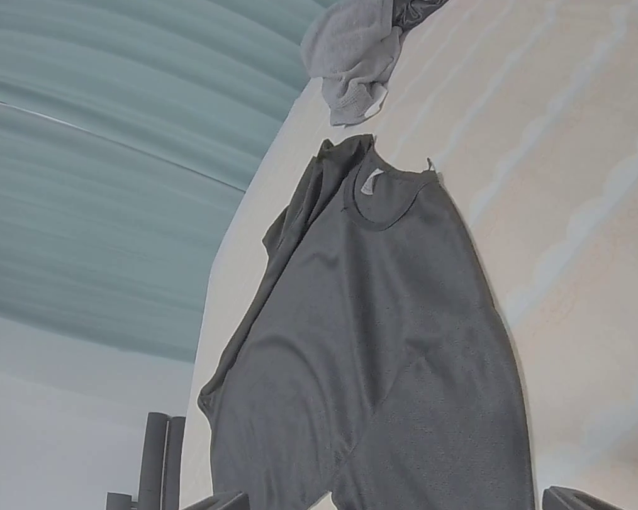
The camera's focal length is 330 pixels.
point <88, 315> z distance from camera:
224.0 centimetres
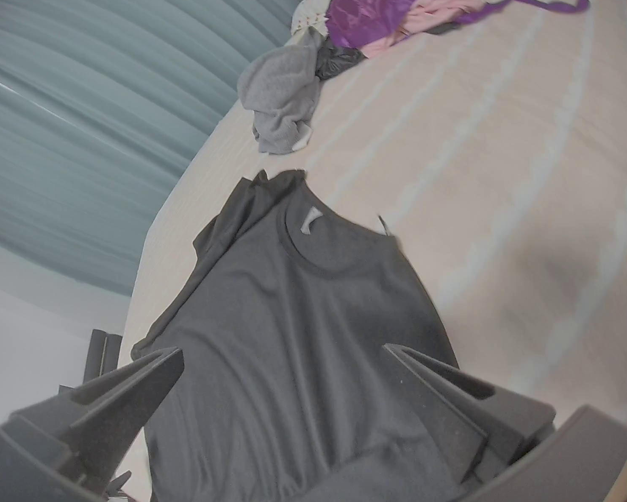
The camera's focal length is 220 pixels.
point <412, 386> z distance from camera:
7.2 centimetres
